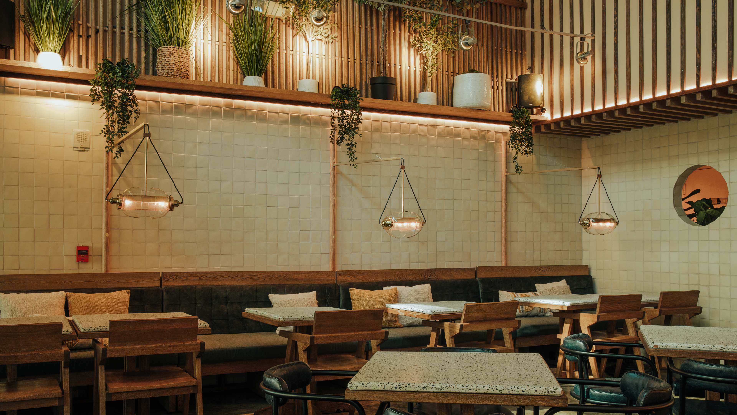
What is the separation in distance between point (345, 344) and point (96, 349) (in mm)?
2303

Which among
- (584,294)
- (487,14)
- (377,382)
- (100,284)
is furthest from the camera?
(487,14)

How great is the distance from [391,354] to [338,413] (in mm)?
2102

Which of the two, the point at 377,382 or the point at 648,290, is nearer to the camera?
the point at 377,382

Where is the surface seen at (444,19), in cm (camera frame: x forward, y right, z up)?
(773, 96, 237)

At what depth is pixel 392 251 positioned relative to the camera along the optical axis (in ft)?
23.5

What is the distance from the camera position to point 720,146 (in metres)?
6.74

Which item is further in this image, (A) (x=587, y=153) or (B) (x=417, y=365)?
(A) (x=587, y=153)

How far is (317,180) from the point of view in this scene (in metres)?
6.75

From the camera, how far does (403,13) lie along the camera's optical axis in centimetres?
748

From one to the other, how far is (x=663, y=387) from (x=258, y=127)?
16.0 feet

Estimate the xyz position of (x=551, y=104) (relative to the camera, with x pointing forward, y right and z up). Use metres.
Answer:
(7.78, 2.32, 1.31)

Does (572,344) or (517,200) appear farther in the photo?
(517,200)

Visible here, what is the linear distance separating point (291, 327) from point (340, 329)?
4.89 ft

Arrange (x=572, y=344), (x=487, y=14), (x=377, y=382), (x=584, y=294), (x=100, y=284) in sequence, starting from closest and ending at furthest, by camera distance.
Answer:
(x=377, y=382)
(x=572, y=344)
(x=100, y=284)
(x=584, y=294)
(x=487, y=14)

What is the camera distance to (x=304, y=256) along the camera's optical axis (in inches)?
262

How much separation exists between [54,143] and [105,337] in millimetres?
2562

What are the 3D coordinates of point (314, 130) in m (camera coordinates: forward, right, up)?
(6.77, -0.60, 0.85)

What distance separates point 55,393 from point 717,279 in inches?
256

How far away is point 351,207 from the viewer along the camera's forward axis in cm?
693

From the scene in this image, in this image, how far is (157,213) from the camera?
16.1ft

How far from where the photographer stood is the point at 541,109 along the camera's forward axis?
25.6ft

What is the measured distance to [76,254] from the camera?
5633 millimetres
